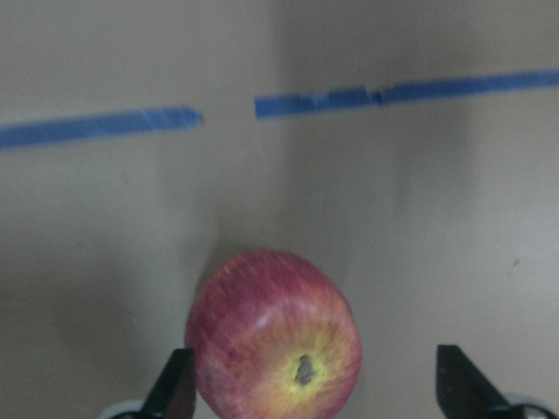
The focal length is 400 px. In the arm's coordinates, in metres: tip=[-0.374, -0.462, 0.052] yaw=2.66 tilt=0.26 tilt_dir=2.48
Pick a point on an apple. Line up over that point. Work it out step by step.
Apple: at (272, 336)
Going straight down, the gripper lands at: (302, 339)
Offset right in the image: about -0.013 m
Offset up in the image: about 0.003 m
Image right, in the arm's axes = (cos(yaw), sin(yaw)) = (cos(2.66), sin(2.66)) = (-0.886, 0.463)
Image up, in the arm's axes = (-sin(yaw), cos(yaw)) = (-0.463, -0.886)
Move = offset right * image right + offset up * image up = -0.013 * (-0.886, 0.463) + 0.003 * (-0.463, -0.886) = (0.010, -0.009) m
Target = tip + move = (-0.374, -0.462) + (0.010, -0.009) = (-0.364, -0.471) m
Distance to move = sqrt(0.010^2 + (-0.009)^2) = 0.013 m
Lined up to begin with (within 0.02 m)? 0.013 < 0.02, so yes
